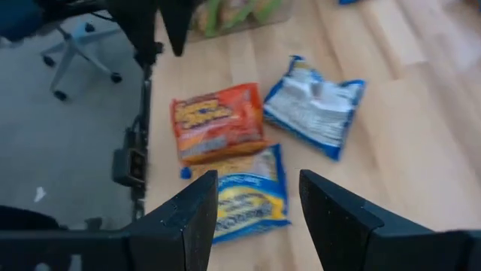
Operator: With image rows numbered from the top starting at zero, is the row number of the blue-yellow packet at [252, 190] larger than that of the blue-white-yellow packet at [311, 104]?
Robot: Yes.
Operator: Which way should a wrist camera swing, right or left, to re-center its view from the blue-white-yellow packet at [311, 104] to the red-orange packet at [216, 117]?
Robot: Left.
Operator: Someone meant to say 'the left one' of the red-orange packet at [216, 117] and the blue-white-yellow packet at [311, 104], as the camera sees them, but said 'the right one' by mistake. Which did they intend, the red-orange packet at [216, 117] or the blue-white-yellow packet at [311, 104]?
Robot: The red-orange packet.
